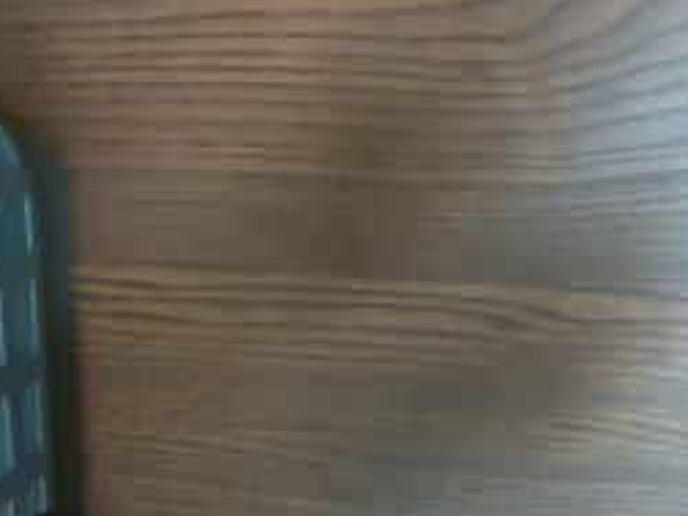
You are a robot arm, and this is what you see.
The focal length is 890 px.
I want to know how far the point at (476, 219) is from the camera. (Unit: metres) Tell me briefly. The camera is 0.358 m from the point at (476, 219).
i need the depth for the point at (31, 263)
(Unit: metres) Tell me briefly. 0.361 m or so.
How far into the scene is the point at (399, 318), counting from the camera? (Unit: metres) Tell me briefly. Roughly 0.371 m.
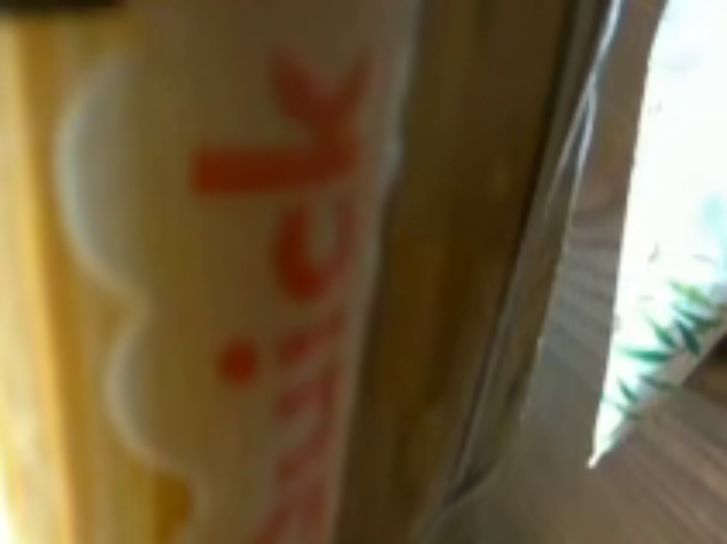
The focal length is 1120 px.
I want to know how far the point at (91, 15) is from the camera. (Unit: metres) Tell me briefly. The camera is 0.051 m from the point at (91, 15).
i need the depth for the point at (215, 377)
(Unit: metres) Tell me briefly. 0.060 m or so.
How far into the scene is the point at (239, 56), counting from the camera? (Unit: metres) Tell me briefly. Roughly 0.055 m.
